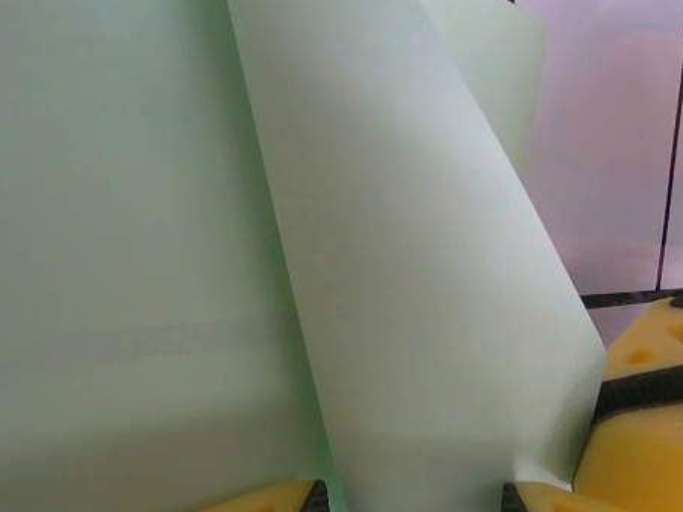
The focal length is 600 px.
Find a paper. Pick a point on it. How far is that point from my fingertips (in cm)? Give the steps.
Where the fingertips would meet: pixel (415, 508), depth ≈ 9.4 cm
Paper: pixel (455, 346), depth ≈ 8.4 cm
Forward = object depth − fingertip depth = 8.4 − 9.4 = -1.0 cm
Right of the fingertips ≈ 0.5 cm
Down from the fingertips ≈ -2.6 cm
Straight-line distance = √(forward² + right² + down²) = √((-1.0)² + 0.5² + (-2.6)²) = 2.8 cm
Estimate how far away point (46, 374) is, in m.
0.068
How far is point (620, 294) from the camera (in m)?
0.180
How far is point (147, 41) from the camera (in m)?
0.071
